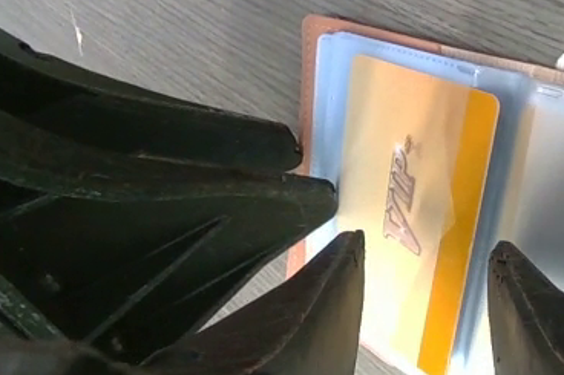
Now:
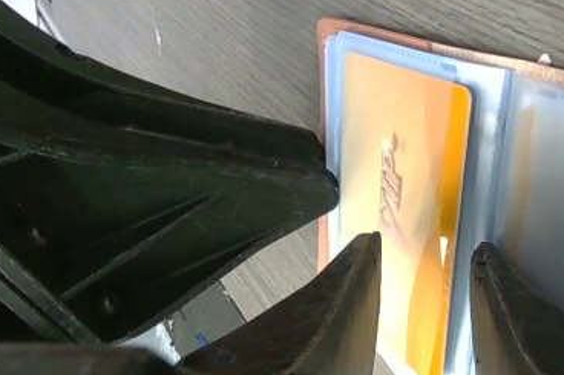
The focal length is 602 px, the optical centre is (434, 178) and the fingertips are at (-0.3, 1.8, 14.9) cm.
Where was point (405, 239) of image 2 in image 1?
[416, 239]
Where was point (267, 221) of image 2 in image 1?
[272, 237]
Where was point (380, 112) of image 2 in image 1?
[391, 114]
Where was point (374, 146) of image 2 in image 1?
[383, 148]
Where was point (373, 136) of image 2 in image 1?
[381, 139]
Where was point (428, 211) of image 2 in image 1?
[442, 212]
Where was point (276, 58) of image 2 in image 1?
[245, 58]
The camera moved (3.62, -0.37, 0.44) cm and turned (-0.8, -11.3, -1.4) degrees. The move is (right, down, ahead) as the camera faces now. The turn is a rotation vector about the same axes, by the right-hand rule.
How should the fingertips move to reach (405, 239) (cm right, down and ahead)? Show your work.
Same point in image 1: (416, 239)
Lens distortion: small
With the camera's turn undone = (416, 239) rotated by (0.8, 11.3, 1.4) degrees = (534, 232)
Disparity in x = 534 - 405 = 129 px
Pixels from centre = 534 - 434 = 100 px
Depth = (focal length * move right - pixels from centre * move ahead) / disparity = (602 * 3.62 - 100 * 0.44) / 129 = (2179.24 - 44) / 129 = 2135.24 / 129 = 16.6 cm
Right of the camera = (x - centre x) * depth / focal length = (405 - 434) * 16.6 / 602 = -0.8 cm
Down from the camera = (y - centre y) * depth / focal length = (239 - 178) * 16.6 / 602 = 1.7 cm
From the fingertips = (right, down, depth) - fingertips = (-0.8, 1.7, 16.6) - (-0.3, 1.8, 14.9) = (-0.5, -0.1, 1.7) cm
Between the fingers? maybe
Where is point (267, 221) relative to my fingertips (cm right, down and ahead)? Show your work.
Same point in image 1: (272, 237)
Lens distortion: small
With the camera's turn undone = (272, 237) rotated by (0.8, 11.3, 1.4) degrees = (393, 224)
Disparity in x = 393 - 267 = 126 px
Pixels from centre = 393 - 434 = -41 px
Depth = (focal length * move right - pixels from centre * move ahead) / disparity = (602 * 3.62 - (-41) * 0.44) / 126 = (2179.24 - (-18.04)) / 126 = 2197.28 / 126 = 17.4 cm
Right of the camera = (x - centre x) * depth / focal length = (267 - 434) * 17.4 / 602 = -4.8 cm
Down from the camera = (y - centre y) * depth / focal length = (221 - 178) * 17.4 / 602 = 1.2 cm
From the fingertips = (right, down, depth) - fingertips = (-4.8, 1.2, 17.4) - (-0.3, 1.8, 14.9) = (-4.5, -0.6, 2.5) cm
Between the fingers? no
